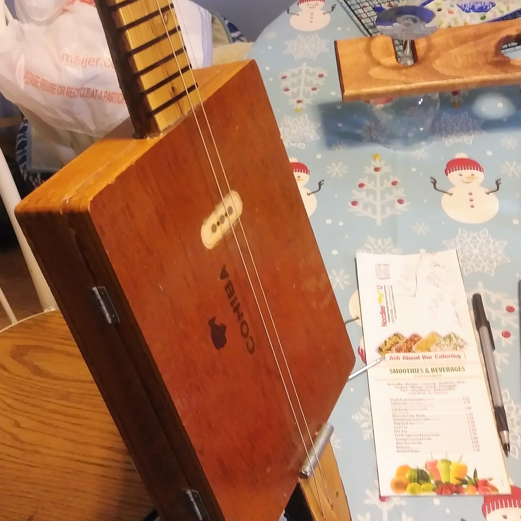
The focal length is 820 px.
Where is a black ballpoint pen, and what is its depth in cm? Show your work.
Pixel: (490, 367)
Opposite edges: (475, 292), (508, 453)
Span in pixels = √((508 − 475)² + (453 − 292)²) = 164 px
Real span ≈ 13.1 cm
Distance from the camera = focal length × real span ÷ span in pixels = 820 × 13.1 ÷ 164 = 65.5 cm
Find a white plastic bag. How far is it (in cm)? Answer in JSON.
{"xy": [73, 55], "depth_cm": 96.3}
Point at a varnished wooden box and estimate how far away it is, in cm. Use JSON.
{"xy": [199, 309], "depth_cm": 45.5}
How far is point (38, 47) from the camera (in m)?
0.977
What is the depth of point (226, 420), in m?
0.464
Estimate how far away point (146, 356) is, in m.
0.426
